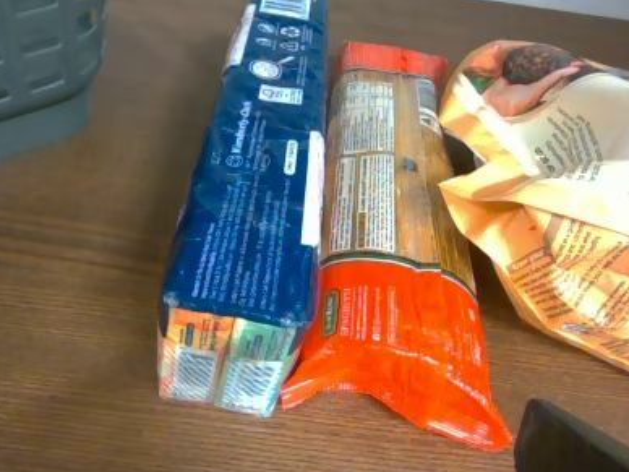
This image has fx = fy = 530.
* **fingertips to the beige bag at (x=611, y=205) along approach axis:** 129 millimetres
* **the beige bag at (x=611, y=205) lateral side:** right
